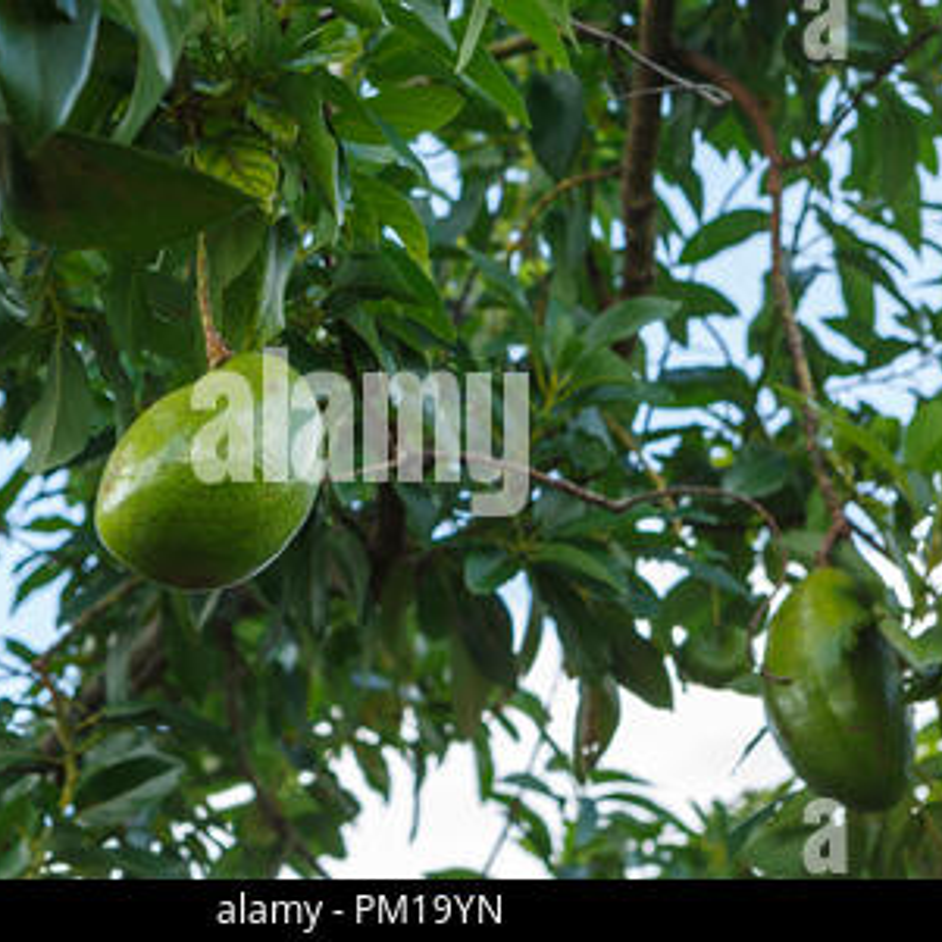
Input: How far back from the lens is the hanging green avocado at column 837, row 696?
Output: 1.223 metres
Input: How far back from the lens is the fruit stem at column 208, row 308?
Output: 0.990 metres
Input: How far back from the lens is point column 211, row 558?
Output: 0.973 metres
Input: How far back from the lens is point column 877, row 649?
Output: 1.247 metres
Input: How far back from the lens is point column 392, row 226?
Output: 1.132 metres
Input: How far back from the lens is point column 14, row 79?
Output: 0.799 metres
